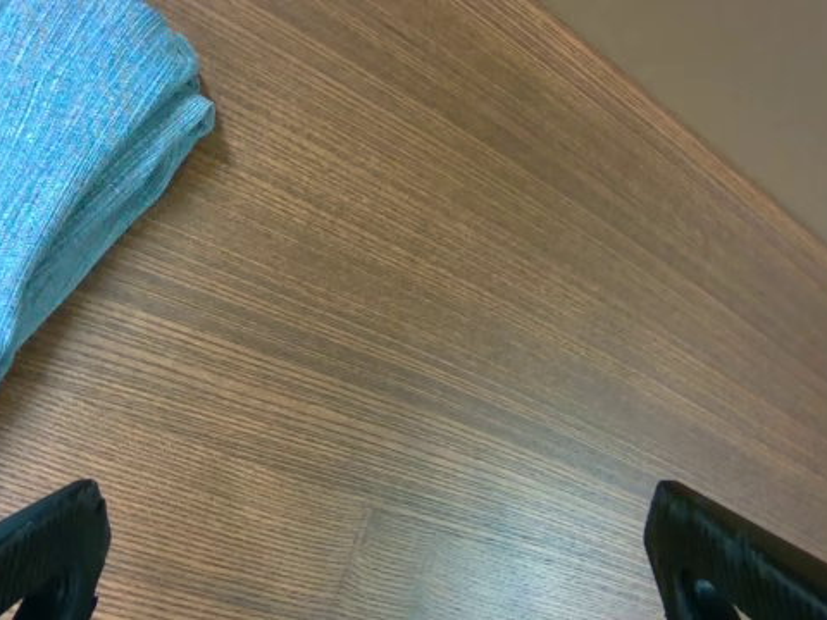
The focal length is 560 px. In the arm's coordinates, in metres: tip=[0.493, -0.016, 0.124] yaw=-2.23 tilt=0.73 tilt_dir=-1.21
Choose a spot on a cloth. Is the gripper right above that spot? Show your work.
Cloth: at (23, 111)
Going straight down, the gripper lands at: (230, 443)
Offset right in the image ~ -0.073 m
Offset up in the image ~ 0.103 m
Image right, in the arm's axes = (cos(yaw), sin(yaw)) = (cos(-2.23), sin(-2.23)) = (-0.612, -0.790)
Image up, in the arm's axes = (-sin(yaw), cos(yaw)) = (0.790, -0.612)
Move = offset right * image right + offset up * image up = -0.073 * (-0.612, -0.790) + 0.103 * (0.790, -0.612) = (0.126, -0.005) m
New position = tip + move = (0.493, -0.016) + (0.126, -0.005) = (0.619, -0.021) m
Length of the move = sqrt(0.126**2 + (-0.005)**2) = 0.126 m
Lined up (within 0.02 m)? 0.126 >= 0.02, so no
